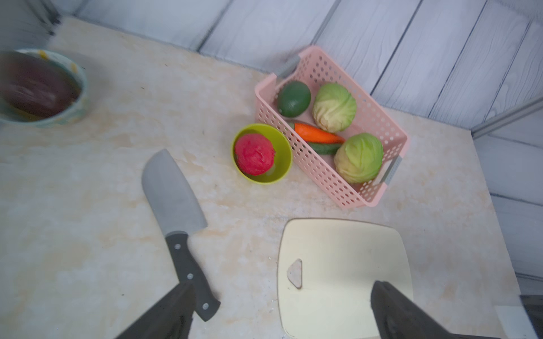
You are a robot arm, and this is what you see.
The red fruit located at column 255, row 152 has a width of 2.6 inches.
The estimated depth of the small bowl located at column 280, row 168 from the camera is 14.0 inches.
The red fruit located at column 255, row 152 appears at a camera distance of 12.3 inches.
